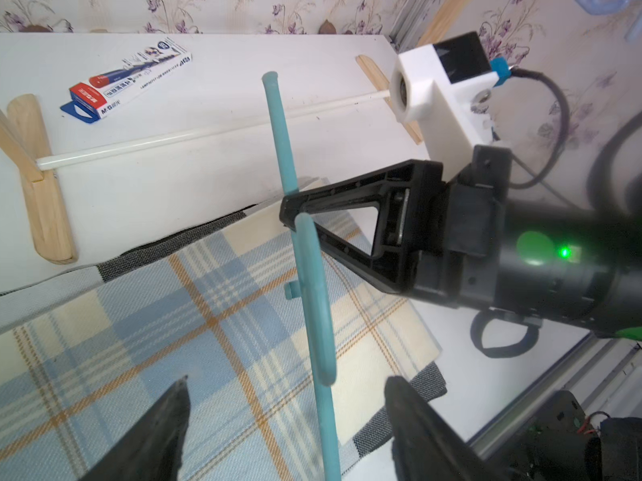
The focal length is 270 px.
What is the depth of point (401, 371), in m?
0.30
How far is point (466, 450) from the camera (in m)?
0.06
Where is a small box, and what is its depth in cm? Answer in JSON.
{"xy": [99, 97], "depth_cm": 36.3}
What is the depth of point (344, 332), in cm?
30.8
